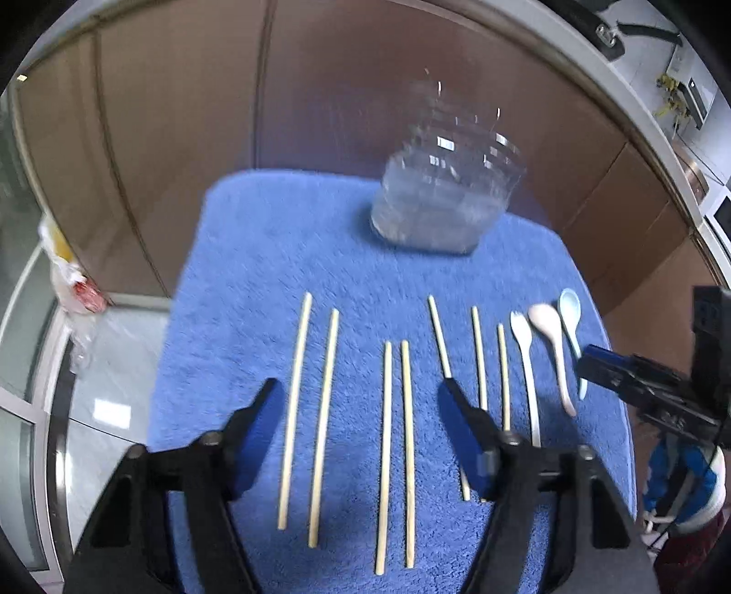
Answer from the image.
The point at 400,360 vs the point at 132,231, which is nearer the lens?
the point at 400,360
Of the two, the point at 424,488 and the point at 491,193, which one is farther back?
the point at 491,193
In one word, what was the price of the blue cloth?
Unknown
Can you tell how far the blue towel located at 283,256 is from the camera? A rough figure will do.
26 centimetres
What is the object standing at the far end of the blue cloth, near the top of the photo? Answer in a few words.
A clear container
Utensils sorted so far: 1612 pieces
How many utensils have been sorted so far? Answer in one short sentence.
So far, 1612 pieces have been sorted.
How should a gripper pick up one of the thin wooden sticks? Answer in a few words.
Gently, near its middle
